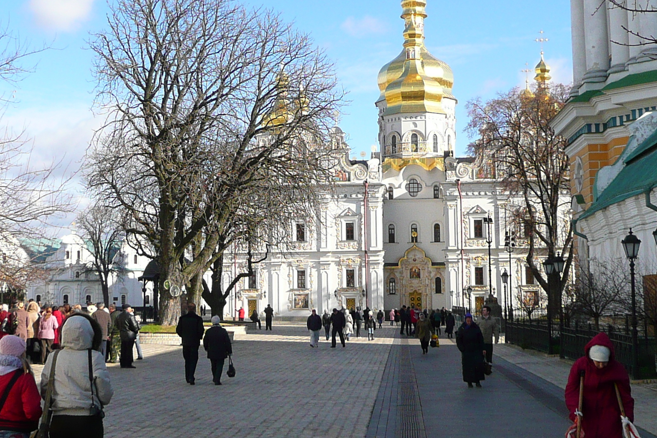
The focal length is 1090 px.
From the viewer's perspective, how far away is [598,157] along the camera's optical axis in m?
39.0

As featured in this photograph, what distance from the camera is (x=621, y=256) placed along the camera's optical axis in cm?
3205

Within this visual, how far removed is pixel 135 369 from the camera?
2566 cm

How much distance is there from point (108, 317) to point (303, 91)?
16194 millimetres

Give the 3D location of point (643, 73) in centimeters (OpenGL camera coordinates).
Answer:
(1047, 484, -3621)

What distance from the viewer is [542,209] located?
55.2m

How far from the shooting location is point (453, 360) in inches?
1271

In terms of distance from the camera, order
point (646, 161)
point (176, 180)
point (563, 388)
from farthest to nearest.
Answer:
point (176, 180) → point (646, 161) → point (563, 388)

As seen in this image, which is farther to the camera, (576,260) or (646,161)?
(576,260)

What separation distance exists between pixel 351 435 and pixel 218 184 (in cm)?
2473

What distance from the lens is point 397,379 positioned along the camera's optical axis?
2388cm

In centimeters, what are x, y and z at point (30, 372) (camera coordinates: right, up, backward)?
(-212, -109, -776)

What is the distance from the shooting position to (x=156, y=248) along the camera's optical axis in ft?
134

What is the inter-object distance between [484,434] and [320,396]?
245 inches

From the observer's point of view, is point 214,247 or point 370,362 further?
point 214,247

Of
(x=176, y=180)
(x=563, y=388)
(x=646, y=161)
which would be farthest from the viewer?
(x=176, y=180)

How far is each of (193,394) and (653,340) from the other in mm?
8809

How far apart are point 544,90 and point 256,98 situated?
20387 mm

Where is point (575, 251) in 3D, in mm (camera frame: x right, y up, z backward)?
(9770, -1278, -43168)

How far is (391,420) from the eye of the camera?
15.5 m

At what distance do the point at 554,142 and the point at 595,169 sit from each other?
8987 millimetres

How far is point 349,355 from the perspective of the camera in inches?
1406

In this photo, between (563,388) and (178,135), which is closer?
(563,388)
